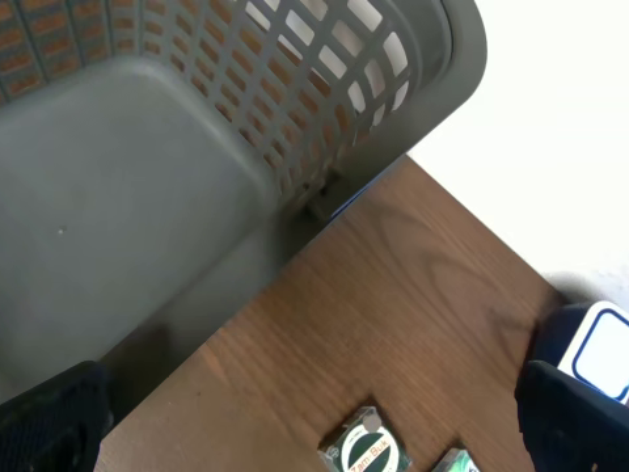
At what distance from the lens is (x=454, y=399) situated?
459 millimetres

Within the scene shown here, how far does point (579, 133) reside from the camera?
1.345ft

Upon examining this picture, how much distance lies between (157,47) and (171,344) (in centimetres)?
36.1

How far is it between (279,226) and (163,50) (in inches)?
13.20

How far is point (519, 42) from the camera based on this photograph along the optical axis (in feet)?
1.268

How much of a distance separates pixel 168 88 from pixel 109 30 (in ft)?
0.225

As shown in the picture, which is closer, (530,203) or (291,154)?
(291,154)

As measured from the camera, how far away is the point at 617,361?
455mm

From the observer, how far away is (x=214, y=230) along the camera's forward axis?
0.395m

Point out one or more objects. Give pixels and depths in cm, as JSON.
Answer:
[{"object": "grey basket", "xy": [343, 79], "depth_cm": 29.8}]

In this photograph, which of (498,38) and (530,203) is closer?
(498,38)

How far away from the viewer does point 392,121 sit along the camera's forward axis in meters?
0.182

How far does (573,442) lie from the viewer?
73mm

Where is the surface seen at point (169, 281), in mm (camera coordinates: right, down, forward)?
(-126, 39, 367)

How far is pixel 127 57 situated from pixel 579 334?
21.15 inches

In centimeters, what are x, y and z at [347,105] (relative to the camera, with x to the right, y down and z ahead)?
(2.4, -9.4, 30.8)

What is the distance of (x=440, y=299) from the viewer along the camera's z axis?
496mm

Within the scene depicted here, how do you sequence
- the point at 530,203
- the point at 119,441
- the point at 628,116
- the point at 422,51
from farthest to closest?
the point at 530,203
the point at 628,116
the point at 119,441
the point at 422,51
